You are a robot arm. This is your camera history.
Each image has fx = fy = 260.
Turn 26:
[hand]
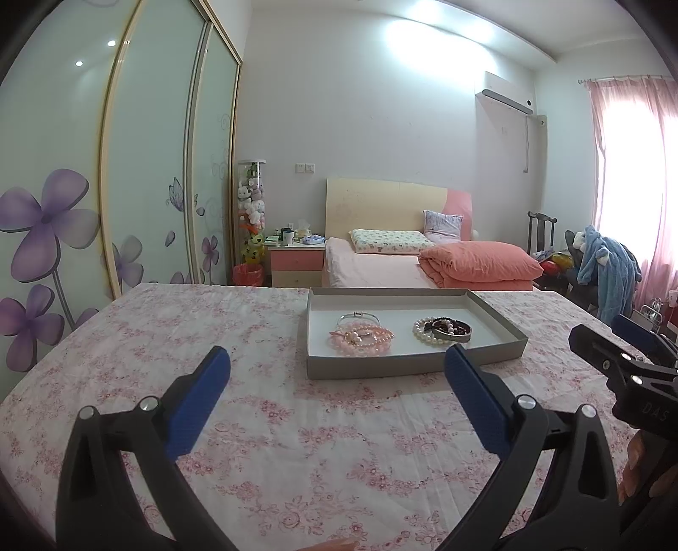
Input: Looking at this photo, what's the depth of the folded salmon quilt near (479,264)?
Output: 126 cm
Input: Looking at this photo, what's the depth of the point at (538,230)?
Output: 211 cm
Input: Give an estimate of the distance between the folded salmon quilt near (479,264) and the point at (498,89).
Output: 229 cm
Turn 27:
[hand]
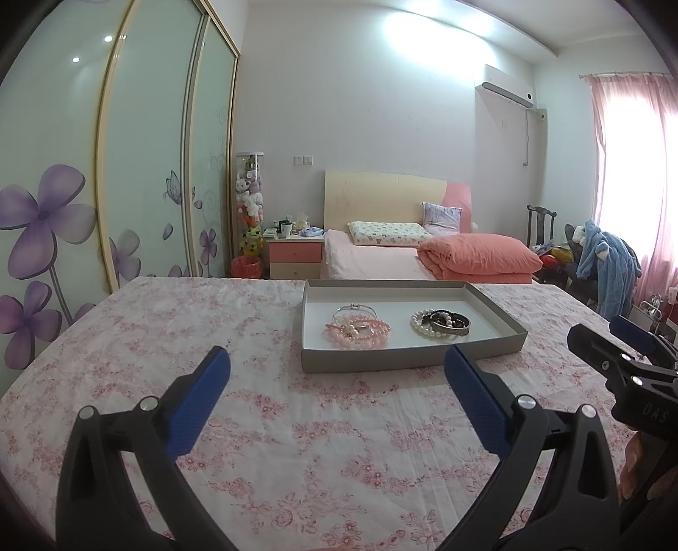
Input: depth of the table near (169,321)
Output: 36 cm
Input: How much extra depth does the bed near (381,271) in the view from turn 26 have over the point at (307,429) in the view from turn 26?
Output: 140 cm
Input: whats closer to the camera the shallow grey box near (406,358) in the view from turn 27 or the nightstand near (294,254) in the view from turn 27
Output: the shallow grey box
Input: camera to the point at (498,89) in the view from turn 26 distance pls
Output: 187 cm
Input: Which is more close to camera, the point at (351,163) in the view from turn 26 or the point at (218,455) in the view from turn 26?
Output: the point at (218,455) in the view from turn 26
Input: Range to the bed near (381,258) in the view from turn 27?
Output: 171 cm
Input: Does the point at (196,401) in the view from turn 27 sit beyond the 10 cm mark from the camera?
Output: no
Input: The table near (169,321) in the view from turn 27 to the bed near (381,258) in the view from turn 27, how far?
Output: 147 cm
